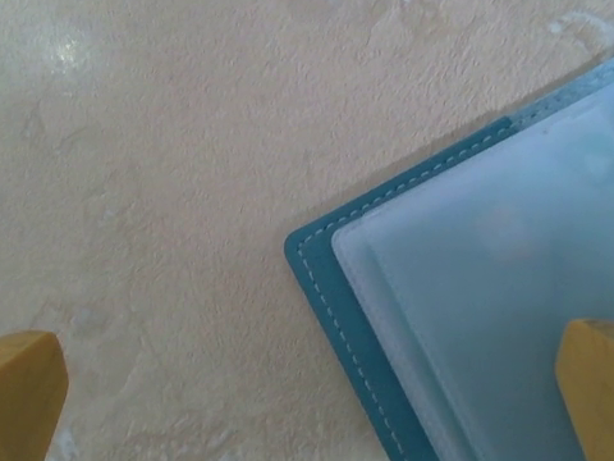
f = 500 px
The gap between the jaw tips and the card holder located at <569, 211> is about 6 cm.
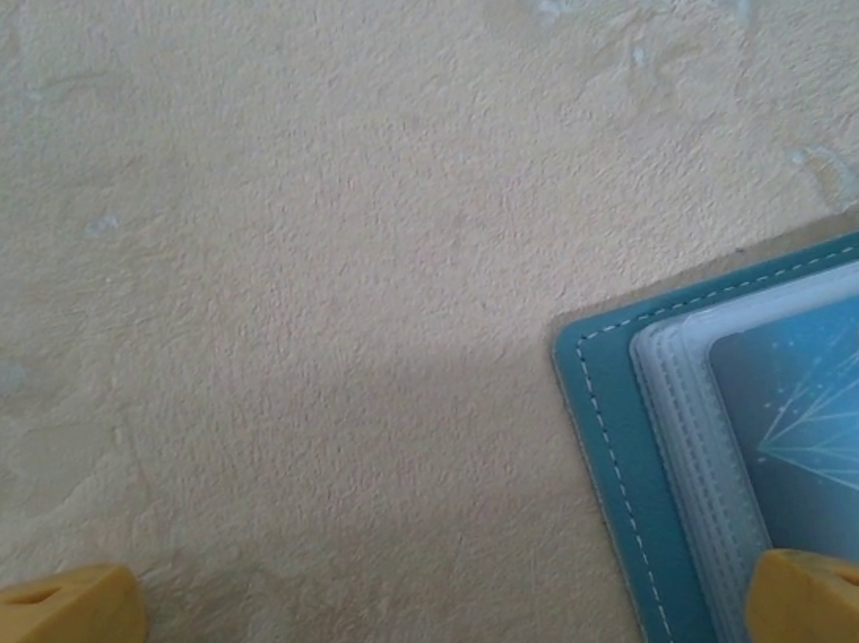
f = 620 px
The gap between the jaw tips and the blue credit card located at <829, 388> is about 7 cm.
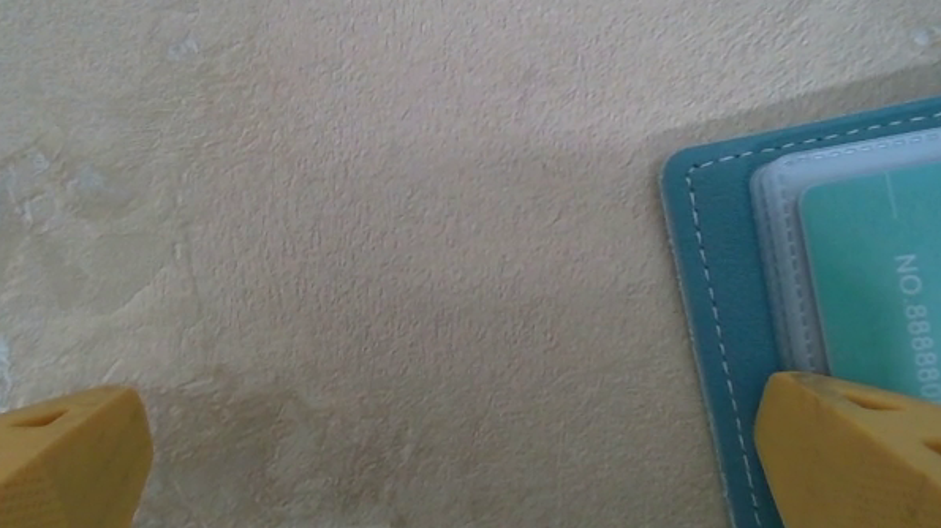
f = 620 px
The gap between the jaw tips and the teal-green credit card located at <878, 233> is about 7 cm.
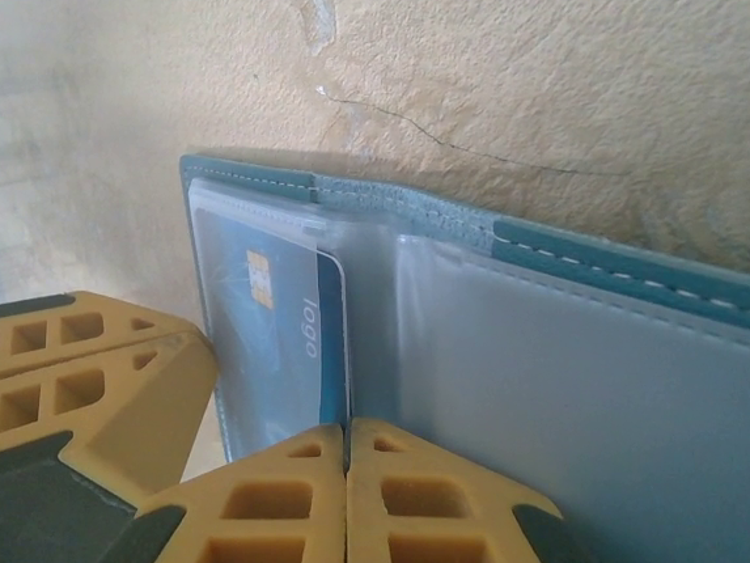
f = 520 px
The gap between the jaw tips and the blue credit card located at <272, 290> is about 3 cm.
